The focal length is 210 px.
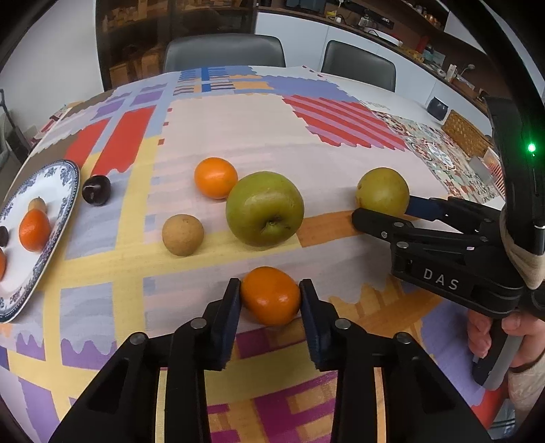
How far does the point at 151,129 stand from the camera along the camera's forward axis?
220 millimetres

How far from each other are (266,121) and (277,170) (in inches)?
4.12

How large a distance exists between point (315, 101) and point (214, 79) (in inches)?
8.89

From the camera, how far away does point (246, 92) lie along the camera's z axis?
31.5 centimetres

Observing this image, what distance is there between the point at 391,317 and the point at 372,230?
0.222 ft

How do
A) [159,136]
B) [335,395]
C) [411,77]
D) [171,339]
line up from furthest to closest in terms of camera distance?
[411,77]
[159,136]
[335,395]
[171,339]

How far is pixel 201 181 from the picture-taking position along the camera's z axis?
148 mm

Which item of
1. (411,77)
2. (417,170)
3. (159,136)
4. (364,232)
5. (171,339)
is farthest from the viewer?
(411,77)

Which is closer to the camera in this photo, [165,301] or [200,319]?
[200,319]

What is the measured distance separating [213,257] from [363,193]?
124 mm

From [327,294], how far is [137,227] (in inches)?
5.91

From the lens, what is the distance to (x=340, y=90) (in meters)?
0.41

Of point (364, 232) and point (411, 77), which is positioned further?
point (411, 77)

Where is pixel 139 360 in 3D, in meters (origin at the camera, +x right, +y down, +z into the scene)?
(-0.046, 0.045, 0.053)

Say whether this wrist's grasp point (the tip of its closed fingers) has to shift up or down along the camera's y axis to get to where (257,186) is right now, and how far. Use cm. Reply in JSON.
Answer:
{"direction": "up", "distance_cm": 6.1}

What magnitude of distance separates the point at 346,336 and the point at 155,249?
0.13 metres

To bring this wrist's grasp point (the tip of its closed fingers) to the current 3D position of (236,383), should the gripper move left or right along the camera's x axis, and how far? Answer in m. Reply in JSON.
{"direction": "left", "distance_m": 0.019}

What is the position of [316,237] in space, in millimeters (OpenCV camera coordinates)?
(35, 4, 158)

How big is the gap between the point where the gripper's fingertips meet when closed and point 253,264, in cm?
1.9

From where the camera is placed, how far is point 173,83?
1.113 ft

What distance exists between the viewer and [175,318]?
4.39 inches

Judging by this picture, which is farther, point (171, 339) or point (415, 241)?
point (415, 241)

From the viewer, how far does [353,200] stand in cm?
18.6

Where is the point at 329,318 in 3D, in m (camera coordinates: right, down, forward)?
(0.026, 0.038, 0.084)

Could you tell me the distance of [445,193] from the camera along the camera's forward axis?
23.0 centimetres

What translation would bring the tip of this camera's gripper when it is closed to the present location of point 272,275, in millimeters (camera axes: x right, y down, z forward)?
(1, -11, -19)

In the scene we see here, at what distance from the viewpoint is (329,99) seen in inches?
13.72
